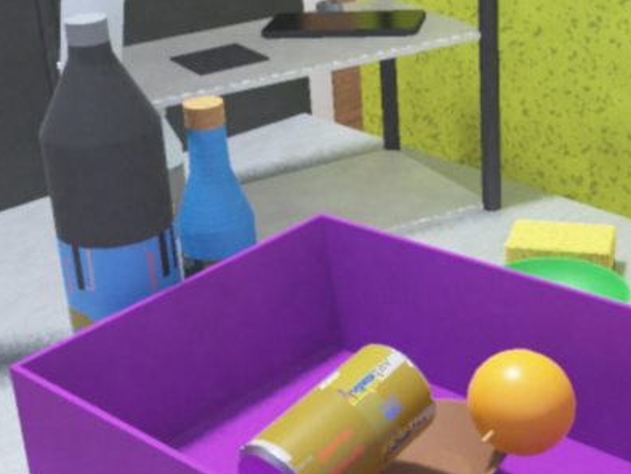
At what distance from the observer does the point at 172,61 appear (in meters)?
1.17

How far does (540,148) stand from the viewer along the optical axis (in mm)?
1437

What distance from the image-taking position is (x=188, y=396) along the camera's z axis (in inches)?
35.59

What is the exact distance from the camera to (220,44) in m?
1.22

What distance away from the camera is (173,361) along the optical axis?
2.900ft

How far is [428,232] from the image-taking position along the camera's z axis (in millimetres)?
1215

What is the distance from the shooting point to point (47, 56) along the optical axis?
3.927 feet

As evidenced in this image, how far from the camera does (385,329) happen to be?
964 millimetres

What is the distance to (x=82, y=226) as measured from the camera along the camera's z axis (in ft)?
2.78

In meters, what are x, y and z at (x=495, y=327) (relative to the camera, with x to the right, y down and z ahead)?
(0.129, 0.065, 0.882)
